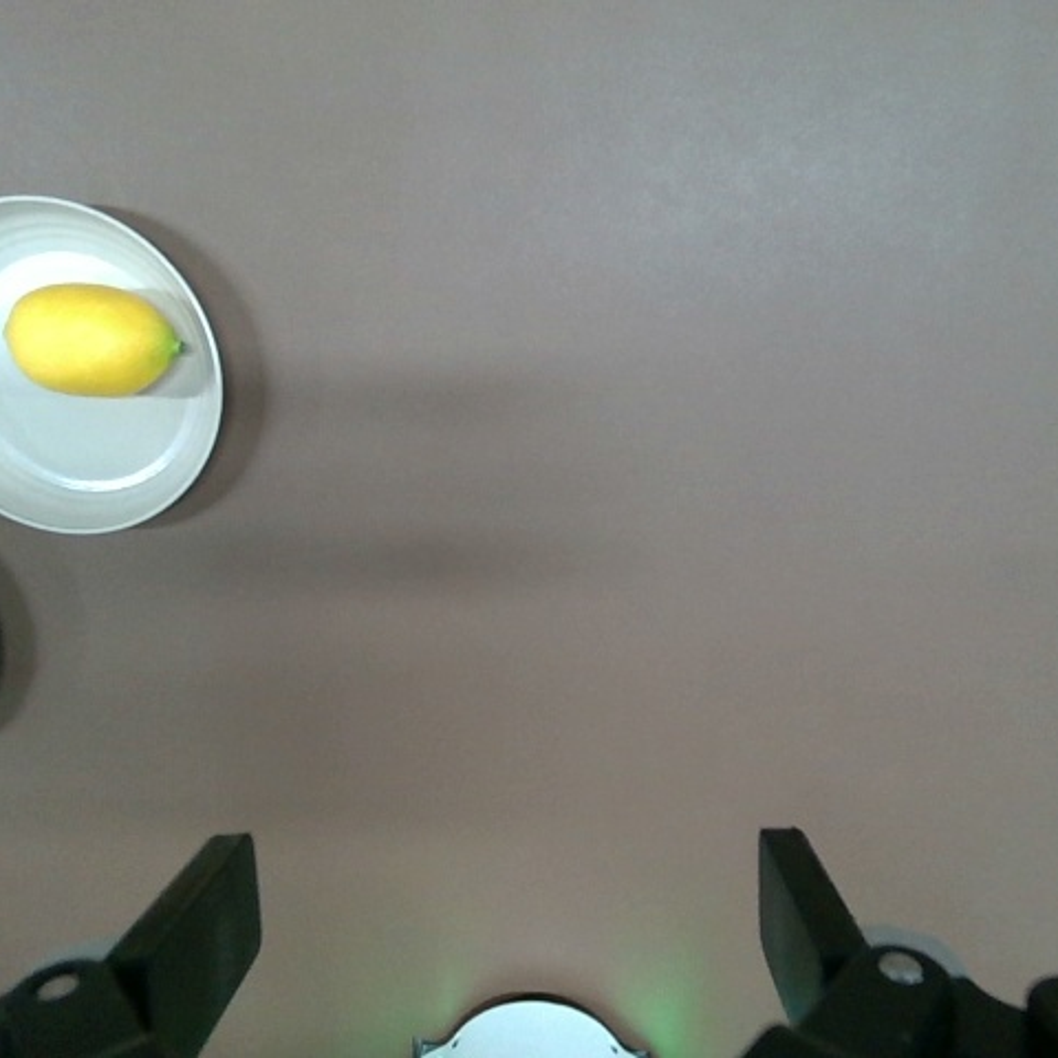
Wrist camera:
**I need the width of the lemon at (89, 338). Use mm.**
60

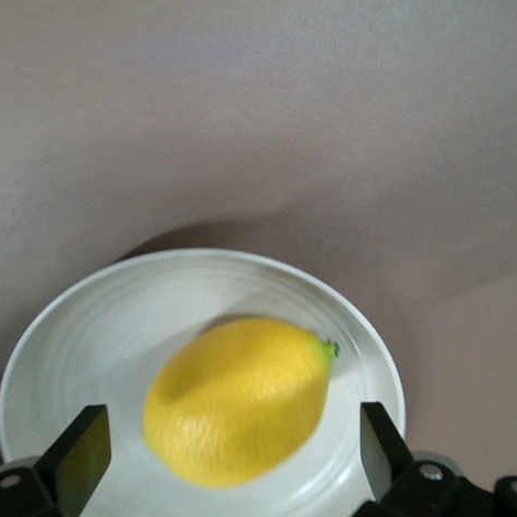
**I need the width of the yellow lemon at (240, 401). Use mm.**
77

